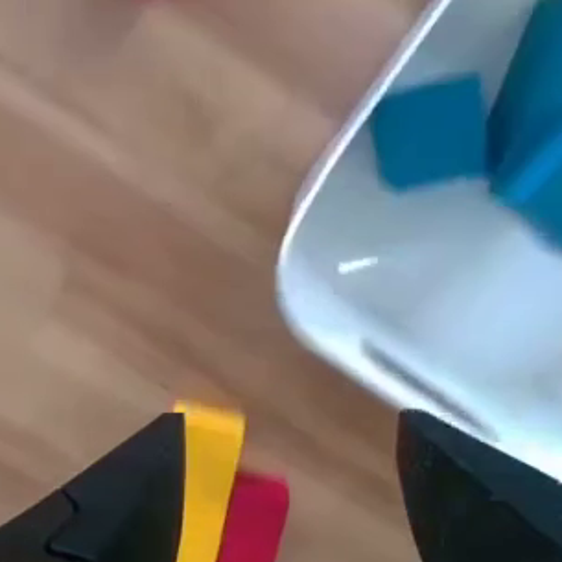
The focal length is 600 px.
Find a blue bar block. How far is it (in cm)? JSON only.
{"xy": [428, 118], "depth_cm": 18.7}
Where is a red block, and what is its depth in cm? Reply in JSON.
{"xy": [257, 513], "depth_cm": 25.3}
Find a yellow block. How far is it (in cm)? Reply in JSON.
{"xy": [216, 426], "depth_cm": 24.1}
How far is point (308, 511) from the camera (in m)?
0.269
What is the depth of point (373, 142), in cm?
21.5
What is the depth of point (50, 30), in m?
0.206
